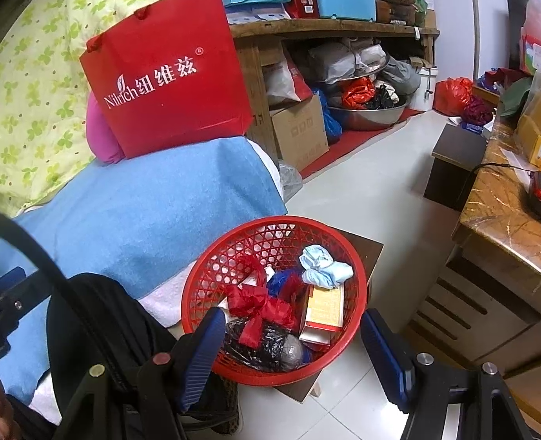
point column 393, row 236 farther than the yellow-and-white box at column 323, row 310 by: 17.2 inches
the crumpled light-blue mask at column 321, row 267 depth from viewpoint: 12.1 inches
the red ribbon bow at column 263, row 306 z distance from camera: 11.9 inches
distance from camera to the white tiled floor at column 365, row 188: 35.6 inches
point column 149, row 329 observed depth: 10.0 inches
range delta the red basket at column 275, row 239 minus the black plastic bag at column 255, row 345: 5.1 inches
point-to-point distance the white tiled floor at column 365, row 188–point column 305, row 40: 31.1 inches
